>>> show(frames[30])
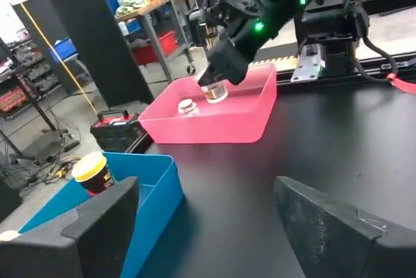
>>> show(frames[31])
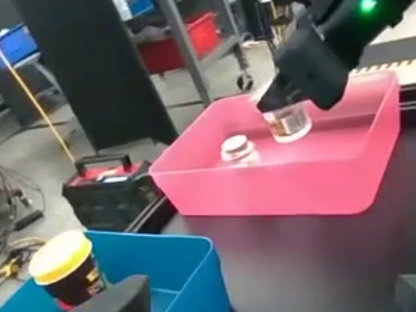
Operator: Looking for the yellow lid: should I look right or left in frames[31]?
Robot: left
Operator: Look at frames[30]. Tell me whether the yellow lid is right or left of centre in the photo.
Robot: left
